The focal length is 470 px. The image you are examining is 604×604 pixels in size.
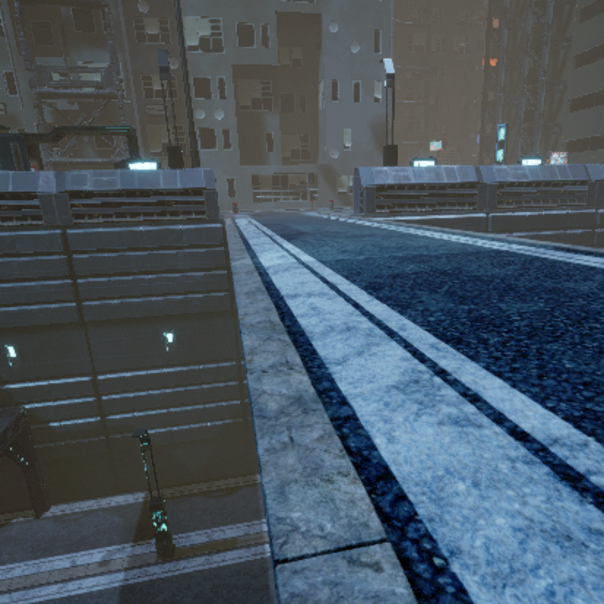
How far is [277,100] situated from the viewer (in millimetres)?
34389

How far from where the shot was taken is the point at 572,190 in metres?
22.9

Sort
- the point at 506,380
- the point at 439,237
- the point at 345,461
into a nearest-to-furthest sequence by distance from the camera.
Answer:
1. the point at 345,461
2. the point at 506,380
3. the point at 439,237

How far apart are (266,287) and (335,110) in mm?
31764

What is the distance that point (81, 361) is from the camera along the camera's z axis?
20.4 metres

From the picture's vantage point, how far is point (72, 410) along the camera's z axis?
20.6 metres

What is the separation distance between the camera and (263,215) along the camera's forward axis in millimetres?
23087

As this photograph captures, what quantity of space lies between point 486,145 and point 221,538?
1690 inches

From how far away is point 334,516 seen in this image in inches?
45.4

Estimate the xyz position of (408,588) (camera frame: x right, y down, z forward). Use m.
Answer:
(0.23, 0.60, 0.91)

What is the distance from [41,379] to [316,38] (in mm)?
28524

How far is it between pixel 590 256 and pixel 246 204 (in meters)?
29.6

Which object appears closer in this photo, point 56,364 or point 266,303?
point 266,303

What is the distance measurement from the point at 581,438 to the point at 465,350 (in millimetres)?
989

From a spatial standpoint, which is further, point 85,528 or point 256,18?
point 256,18

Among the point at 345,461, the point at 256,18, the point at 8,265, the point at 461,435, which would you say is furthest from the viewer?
the point at 256,18

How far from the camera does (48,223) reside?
19382 mm

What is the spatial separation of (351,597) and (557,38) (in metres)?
45.4

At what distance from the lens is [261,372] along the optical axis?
2252mm

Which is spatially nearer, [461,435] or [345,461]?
[345,461]

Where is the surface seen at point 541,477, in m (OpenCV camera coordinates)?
(0.71, 0.52, 1.28)

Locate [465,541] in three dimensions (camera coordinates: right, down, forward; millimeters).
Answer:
(415, 607, 1089)

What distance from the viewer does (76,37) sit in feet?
96.5
